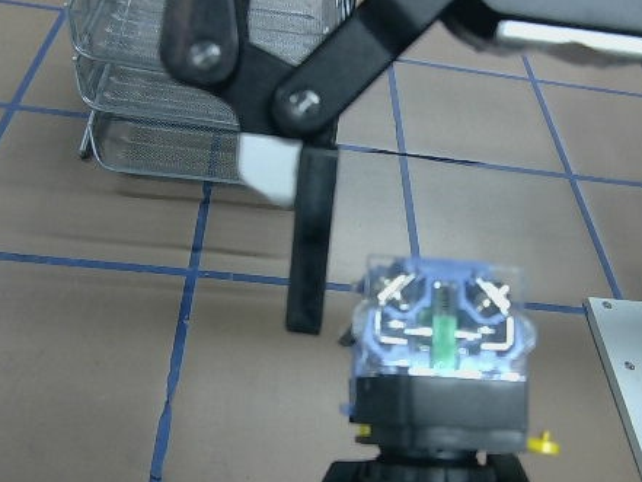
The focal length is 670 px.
distance to the surface at x=152, y=430 minus distance to the surface at x=210, y=34: 17.5 inches
depth of the surface at x=414, y=409: 5.0 inches
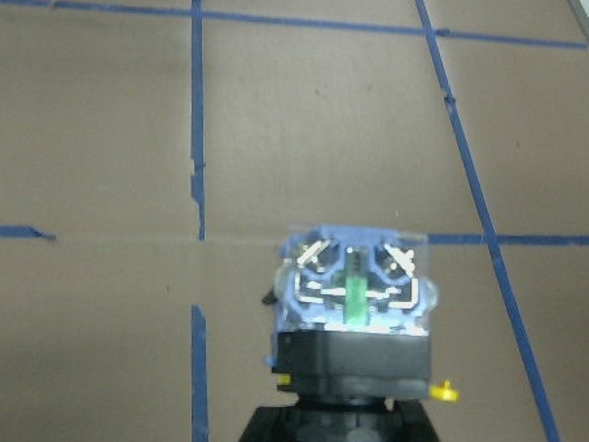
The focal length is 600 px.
depth of the surface at x=475, y=70: 24.1 inches
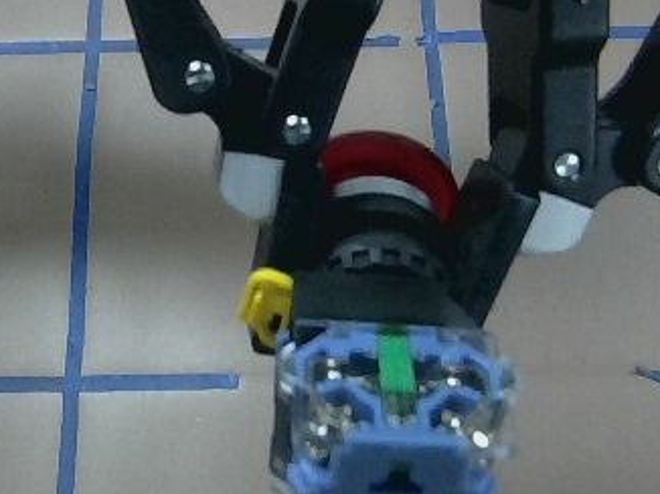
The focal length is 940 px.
depth of the surface at x=13, y=156: 24.4 inches
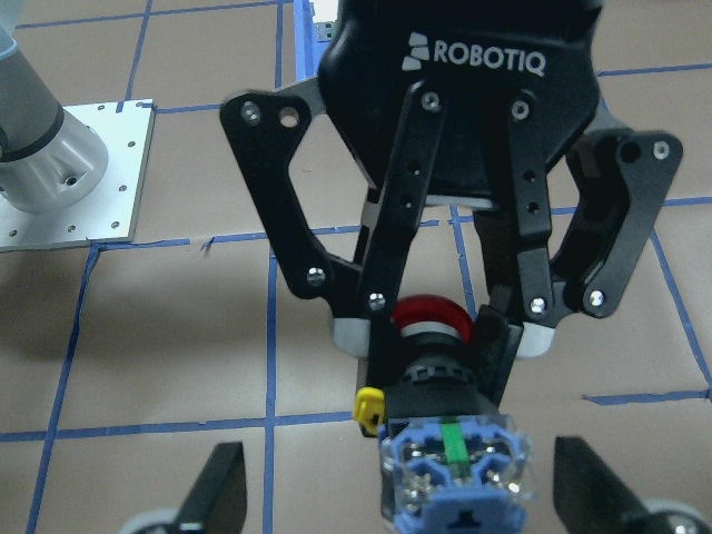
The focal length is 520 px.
depth of the surface at x=1, y=434: 22.9 inches
